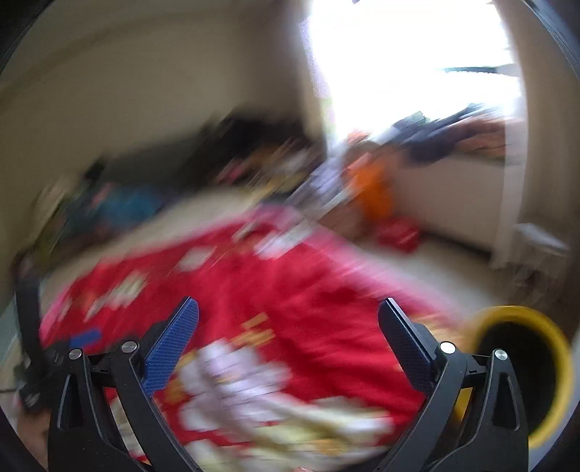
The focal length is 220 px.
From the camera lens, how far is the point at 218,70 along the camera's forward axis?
6.405 ft

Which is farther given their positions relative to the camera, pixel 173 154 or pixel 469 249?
pixel 173 154

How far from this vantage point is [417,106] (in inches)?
51.61

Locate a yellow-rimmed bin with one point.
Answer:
[522, 316]

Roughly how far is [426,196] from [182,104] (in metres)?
2.490

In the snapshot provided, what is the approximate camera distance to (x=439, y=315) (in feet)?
0.949

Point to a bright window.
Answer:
(417, 54)

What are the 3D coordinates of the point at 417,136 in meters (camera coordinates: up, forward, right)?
(0.684, 1.199, 0.866)

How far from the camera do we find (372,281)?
39.8 cm

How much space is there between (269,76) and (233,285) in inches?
110.50

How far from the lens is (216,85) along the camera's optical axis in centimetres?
200.8

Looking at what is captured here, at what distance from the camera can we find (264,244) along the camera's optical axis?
1.935ft

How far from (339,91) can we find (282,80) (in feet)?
3.504

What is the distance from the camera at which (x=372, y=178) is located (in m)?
1.459

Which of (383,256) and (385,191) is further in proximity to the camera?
(385,191)

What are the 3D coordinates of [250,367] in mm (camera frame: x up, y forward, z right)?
(-179, 269, -53)

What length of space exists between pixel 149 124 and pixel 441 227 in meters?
2.837

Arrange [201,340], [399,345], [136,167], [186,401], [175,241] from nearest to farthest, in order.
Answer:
[399,345], [186,401], [201,340], [175,241], [136,167]

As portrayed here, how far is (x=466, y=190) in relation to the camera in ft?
3.501
